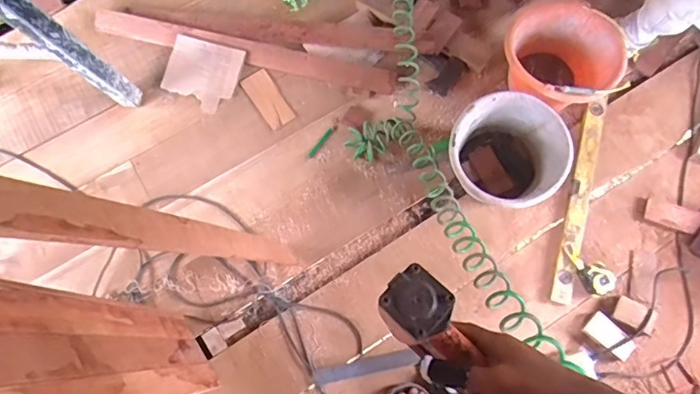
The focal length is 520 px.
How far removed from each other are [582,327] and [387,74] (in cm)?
80.8

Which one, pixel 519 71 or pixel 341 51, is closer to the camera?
pixel 519 71

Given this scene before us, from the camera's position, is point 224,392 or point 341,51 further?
point 341,51

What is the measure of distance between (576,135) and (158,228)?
3.619 feet

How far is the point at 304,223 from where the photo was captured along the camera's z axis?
1367mm

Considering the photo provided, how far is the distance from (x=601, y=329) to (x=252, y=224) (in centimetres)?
90.4

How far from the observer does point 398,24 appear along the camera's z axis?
1.376m

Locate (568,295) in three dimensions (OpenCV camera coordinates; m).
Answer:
(0.540, 0.243, 1.283)

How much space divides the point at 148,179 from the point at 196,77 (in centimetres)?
30.9

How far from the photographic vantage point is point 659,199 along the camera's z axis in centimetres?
132.6

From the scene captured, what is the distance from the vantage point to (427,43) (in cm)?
141.4

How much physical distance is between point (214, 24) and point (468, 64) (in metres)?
0.696

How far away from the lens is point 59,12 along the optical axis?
1497 mm

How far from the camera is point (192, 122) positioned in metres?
1.416

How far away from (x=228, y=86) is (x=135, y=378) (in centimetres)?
83.3

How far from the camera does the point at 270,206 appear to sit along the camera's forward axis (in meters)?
1.380

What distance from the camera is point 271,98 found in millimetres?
1432

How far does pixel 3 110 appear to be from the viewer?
4.599ft

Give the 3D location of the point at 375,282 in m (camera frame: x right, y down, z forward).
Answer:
(0.064, 0.219, 1.326)

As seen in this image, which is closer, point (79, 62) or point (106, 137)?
point (79, 62)

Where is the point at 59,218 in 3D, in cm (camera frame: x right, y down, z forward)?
(-29.4, 2.2, 52.4)
